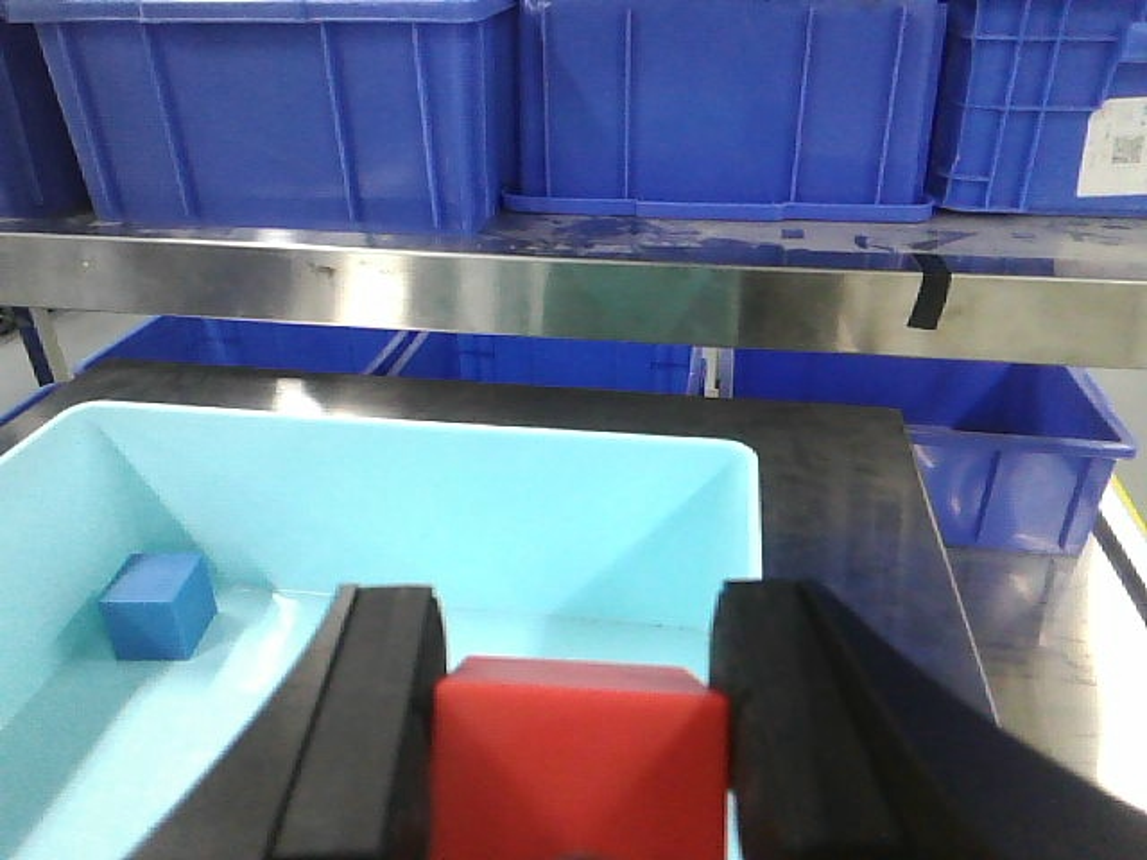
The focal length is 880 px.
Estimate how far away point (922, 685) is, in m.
0.087
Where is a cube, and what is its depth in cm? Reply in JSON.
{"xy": [560, 756], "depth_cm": 9.7}
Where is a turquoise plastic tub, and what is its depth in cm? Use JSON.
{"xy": [563, 545], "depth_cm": 41.4}
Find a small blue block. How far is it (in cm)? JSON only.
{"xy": [156, 604], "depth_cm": 39.3}
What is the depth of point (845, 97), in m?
0.697
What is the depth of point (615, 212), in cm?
74.2
